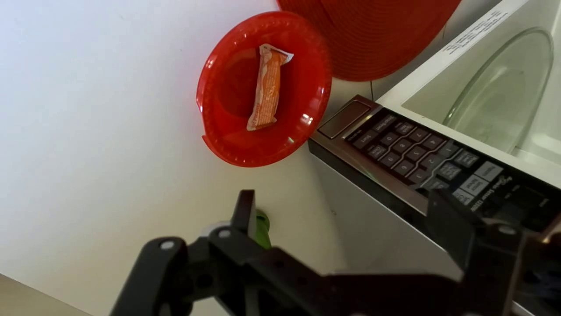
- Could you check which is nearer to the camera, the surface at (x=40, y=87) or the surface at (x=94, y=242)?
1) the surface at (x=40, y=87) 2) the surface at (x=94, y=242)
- 1
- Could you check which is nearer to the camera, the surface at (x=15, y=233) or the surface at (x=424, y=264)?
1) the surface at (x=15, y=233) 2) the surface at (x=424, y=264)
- 1
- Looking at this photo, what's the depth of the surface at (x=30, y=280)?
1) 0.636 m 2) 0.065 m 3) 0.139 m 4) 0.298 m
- 4
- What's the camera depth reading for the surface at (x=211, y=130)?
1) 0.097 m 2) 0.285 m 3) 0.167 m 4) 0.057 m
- 2
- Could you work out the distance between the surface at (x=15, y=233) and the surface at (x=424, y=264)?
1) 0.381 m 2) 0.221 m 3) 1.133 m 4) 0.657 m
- 1
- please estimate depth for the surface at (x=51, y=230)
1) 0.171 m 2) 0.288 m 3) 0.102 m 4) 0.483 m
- 2
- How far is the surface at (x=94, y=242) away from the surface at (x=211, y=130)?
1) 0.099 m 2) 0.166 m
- 2
